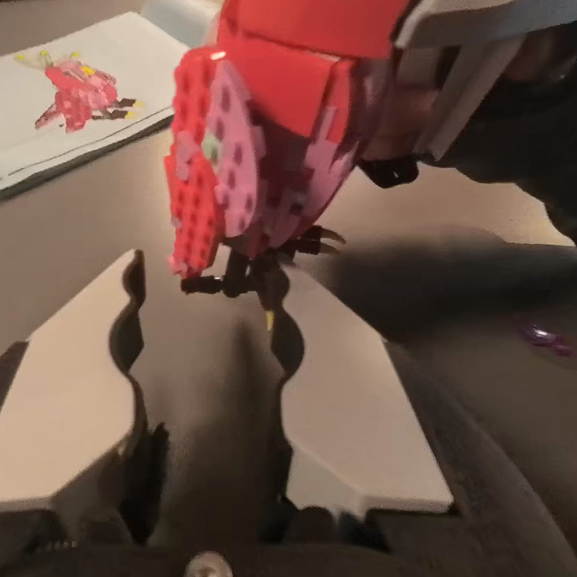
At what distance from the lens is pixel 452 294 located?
0.779ft

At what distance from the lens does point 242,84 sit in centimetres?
9.0

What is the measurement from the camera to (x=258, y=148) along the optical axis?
0.302 ft

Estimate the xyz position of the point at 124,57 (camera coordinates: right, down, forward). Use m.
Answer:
(-0.125, -0.174, 0.294)

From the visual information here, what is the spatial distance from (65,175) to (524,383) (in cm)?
25.9

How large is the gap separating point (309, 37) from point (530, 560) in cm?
9.7

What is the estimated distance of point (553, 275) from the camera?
0.265 m

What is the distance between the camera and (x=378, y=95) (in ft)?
0.335

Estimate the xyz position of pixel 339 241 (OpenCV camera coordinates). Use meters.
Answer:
(0.023, -0.025, 0.224)

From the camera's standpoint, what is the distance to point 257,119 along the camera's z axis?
10.0 centimetres

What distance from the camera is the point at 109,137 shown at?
9.49 inches

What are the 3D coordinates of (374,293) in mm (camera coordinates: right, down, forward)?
(41, 2, 225)

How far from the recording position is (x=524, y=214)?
293 mm

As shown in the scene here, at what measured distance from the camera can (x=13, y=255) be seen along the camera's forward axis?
0.181 meters
